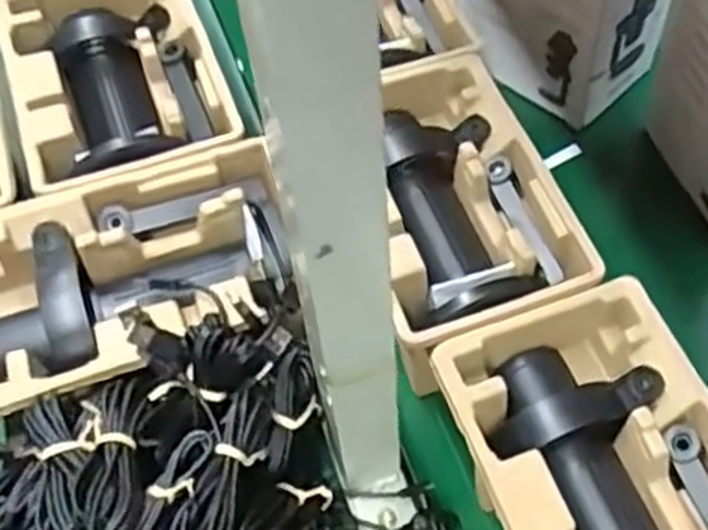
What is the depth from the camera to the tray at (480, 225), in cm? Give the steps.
Edges: (390, 74), (530, 308)
Physical size across the line of sight: about 19.8 cm
Size in pixels = sqrt((530 - 390)^2 + (308 - 74)^2) = 273 px
Focal length: about 880 px
Depth = focal length * physical size / size in pixels = 880 * 19.8 / 273 = 63.8 cm
